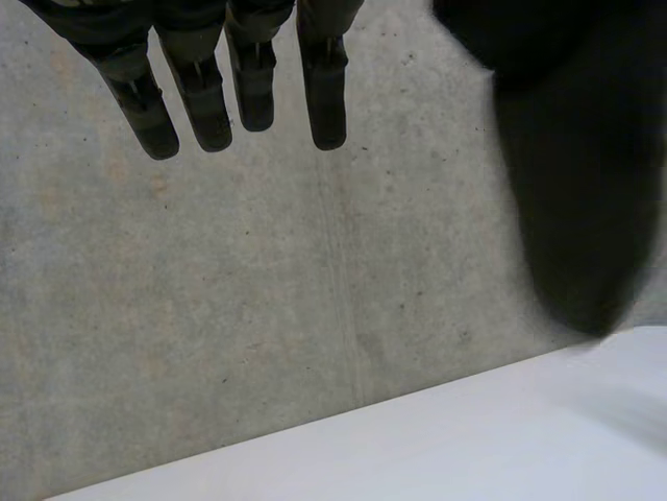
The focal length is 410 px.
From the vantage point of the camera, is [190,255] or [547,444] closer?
[547,444]

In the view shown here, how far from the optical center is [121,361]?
0.589m

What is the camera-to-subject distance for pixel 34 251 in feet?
1.828

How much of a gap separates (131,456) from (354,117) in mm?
624

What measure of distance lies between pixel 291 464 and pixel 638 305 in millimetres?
776

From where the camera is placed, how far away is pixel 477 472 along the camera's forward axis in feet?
1.524

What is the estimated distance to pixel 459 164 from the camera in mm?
729

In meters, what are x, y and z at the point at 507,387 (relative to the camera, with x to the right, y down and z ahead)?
(0.283, 0.219, 0.667)

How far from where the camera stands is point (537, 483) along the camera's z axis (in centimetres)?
42.9

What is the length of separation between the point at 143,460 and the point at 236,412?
0.146m

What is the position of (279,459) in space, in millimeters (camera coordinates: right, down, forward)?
(-76, 286, 565)

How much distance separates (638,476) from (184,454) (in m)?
0.576

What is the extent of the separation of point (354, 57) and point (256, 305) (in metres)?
0.434

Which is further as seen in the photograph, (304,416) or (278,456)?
(304,416)

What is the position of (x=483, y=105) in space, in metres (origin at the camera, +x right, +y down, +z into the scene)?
(0.270, -0.269, 0.739)

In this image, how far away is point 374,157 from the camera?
68.7cm

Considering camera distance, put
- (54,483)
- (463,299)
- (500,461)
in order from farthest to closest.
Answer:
(463,299) > (54,483) > (500,461)

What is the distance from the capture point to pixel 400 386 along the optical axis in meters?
0.706

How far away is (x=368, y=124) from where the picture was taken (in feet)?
2.240

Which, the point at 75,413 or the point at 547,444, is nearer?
the point at 547,444

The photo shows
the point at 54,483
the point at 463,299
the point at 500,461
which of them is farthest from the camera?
the point at 463,299

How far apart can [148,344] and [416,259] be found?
1.468 ft

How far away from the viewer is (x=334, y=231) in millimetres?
670
